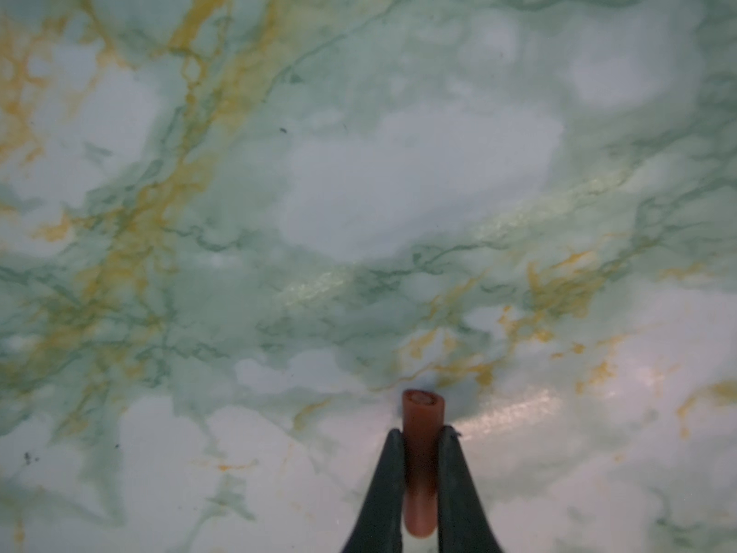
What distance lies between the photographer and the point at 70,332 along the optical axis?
0.127 m

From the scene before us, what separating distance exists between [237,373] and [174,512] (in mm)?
66

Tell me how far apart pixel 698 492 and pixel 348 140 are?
6.08 inches

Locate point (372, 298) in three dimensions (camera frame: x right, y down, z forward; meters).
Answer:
(0.002, 0.006, 0.099)

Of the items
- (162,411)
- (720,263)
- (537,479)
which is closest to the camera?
(720,263)

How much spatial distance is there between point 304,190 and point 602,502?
0.138 meters

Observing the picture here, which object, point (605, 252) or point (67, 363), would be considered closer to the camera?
point (605, 252)

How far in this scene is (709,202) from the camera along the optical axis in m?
0.071

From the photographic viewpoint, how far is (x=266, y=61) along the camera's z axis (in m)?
0.091

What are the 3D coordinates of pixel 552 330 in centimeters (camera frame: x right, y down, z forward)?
(5.7, 1.6, 8.8)

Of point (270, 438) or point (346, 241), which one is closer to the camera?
point (346, 241)

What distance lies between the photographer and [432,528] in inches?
3.82

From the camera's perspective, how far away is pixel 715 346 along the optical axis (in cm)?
7.8

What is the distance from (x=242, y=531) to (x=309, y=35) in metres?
0.165

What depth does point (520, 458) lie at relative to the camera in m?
0.099

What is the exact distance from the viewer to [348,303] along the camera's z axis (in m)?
0.101

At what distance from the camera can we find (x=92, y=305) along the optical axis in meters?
0.123
